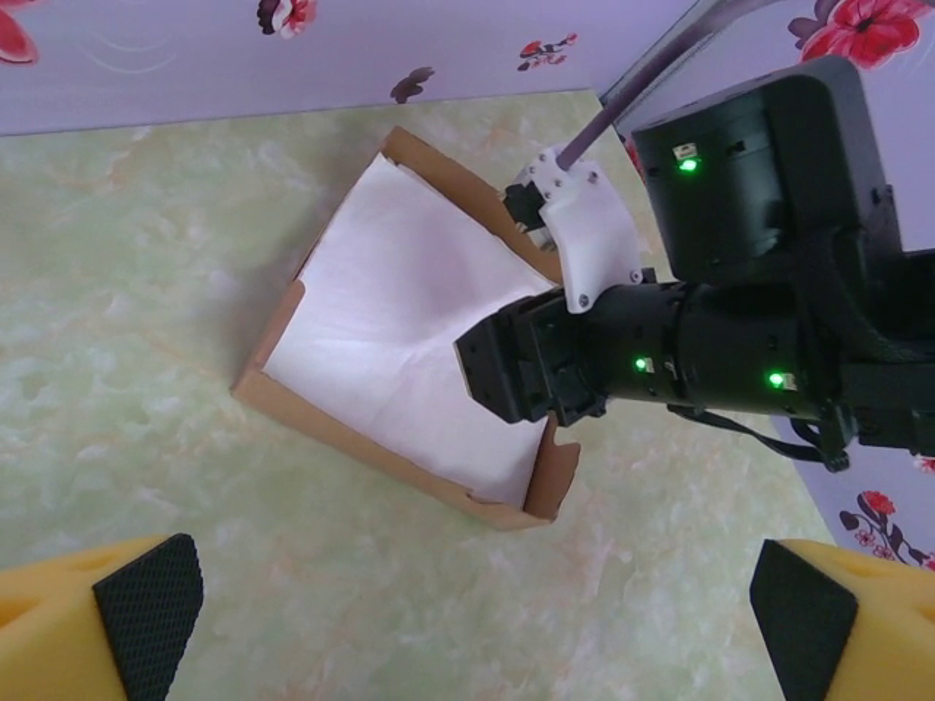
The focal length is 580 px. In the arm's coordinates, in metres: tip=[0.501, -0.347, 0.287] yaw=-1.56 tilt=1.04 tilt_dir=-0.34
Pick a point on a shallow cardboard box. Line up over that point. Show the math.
Shallow cardboard box: at (257, 390)
Going straight down, the gripper lands at: (226, 583)
Gap right in the picture: about -0.006 m (as if seen from straight overhead; perspective puts the point's pixel right of the landing spot)
Gap up in the picture: about 0.098 m
Picture right, in the arm's axes = (cos(yaw), sin(yaw)) = (cos(-1.56), sin(-1.56)) = (0.011, -1.000)
Picture up, in the arm's axes = (-sin(yaw), cos(yaw)) = (1.000, 0.011)
Move = gap right * picture right + gap up * picture up = -0.006 * (0.011, -1.000) + 0.098 * (1.000, 0.011) = (0.098, 0.007) m
Target = tip + move = (0.501, -0.347) + (0.098, 0.007) = (0.599, -0.340) m
Length of the move = sqrt(0.098^2 + 0.007^2) = 0.098 m
Lined up before the move (within 0.02 m)? 0.098 >= 0.02, so no
